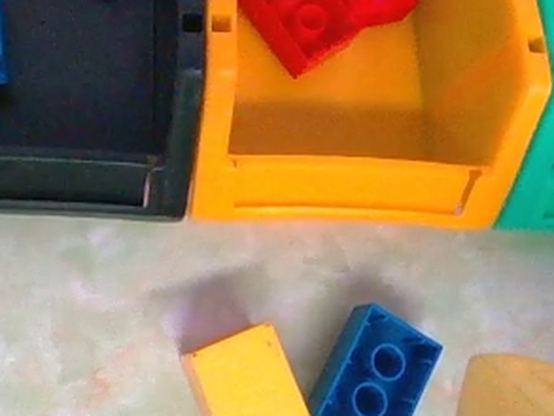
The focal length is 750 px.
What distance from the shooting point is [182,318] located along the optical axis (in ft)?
0.982

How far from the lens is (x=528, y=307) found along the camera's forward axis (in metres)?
0.338

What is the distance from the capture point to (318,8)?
1.025 feet

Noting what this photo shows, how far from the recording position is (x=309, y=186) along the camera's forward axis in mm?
280

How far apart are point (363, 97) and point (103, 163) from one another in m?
0.130

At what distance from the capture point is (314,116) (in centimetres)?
32.7

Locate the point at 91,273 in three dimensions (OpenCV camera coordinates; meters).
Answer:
(-0.074, 0.026, 0.294)

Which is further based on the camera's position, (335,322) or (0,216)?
(335,322)

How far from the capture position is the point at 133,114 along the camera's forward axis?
0.307 metres

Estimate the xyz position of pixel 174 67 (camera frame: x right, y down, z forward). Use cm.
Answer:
(-3.4, -4.6, 24.1)

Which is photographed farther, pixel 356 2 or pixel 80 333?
pixel 356 2

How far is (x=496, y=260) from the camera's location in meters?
0.338

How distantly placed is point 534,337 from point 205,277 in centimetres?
14.1

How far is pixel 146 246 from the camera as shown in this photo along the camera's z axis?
0.301 metres

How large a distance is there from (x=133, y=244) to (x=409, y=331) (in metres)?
0.111

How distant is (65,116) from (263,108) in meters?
0.085

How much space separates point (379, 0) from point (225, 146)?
0.113 metres

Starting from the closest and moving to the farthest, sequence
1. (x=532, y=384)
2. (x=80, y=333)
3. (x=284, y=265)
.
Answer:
(x=532, y=384) < (x=80, y=333) < (x=284, y=265)

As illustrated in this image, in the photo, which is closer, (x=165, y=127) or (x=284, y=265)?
(x=165, y=127)

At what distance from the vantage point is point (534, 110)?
0.273 m

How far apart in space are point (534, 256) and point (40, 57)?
22.9 centimetres

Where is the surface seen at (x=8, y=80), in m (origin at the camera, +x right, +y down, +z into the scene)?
(-0.112, -0.053, 0.296)

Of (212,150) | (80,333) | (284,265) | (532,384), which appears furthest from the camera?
(284,265)
